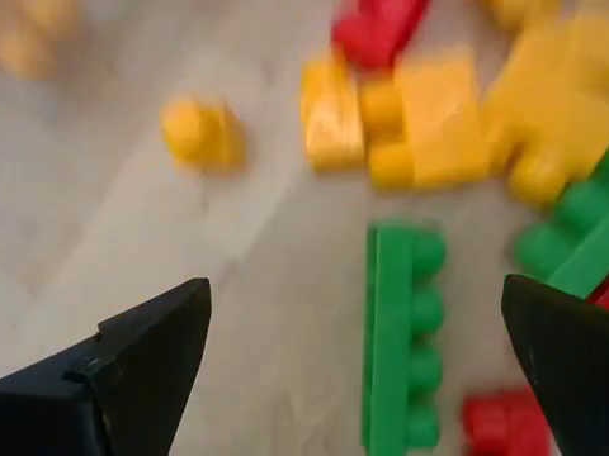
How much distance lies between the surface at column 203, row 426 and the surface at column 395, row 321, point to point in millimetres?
roughly 141 mm
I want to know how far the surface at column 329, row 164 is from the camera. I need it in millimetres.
roughly 228 mm
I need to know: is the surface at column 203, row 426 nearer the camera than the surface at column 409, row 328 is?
no
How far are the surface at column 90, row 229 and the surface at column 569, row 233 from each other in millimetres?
roughly 276 mm
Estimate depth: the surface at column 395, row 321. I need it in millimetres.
roughly 213 mm
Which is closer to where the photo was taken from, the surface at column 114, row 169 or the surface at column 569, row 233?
the surface at column 569, row 233
